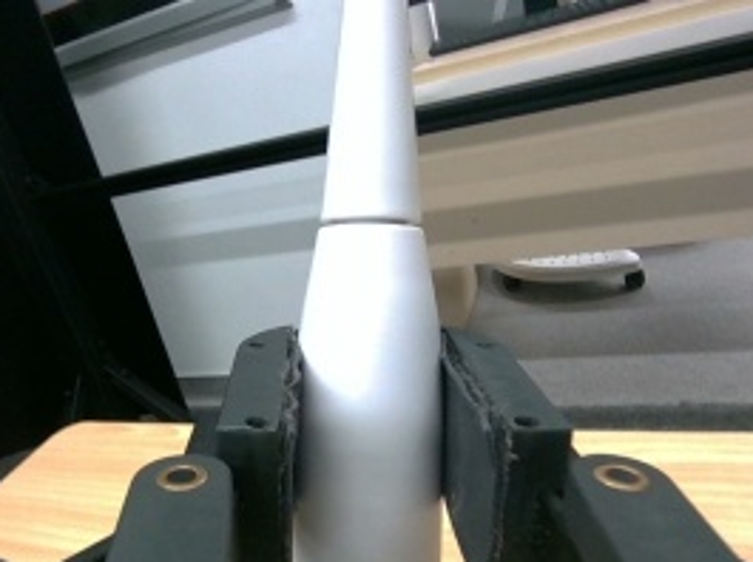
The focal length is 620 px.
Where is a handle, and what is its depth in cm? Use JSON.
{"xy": [362, 427], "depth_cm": 9.3}
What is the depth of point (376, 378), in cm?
9.3
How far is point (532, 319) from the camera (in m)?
1.615
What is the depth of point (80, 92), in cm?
137.7
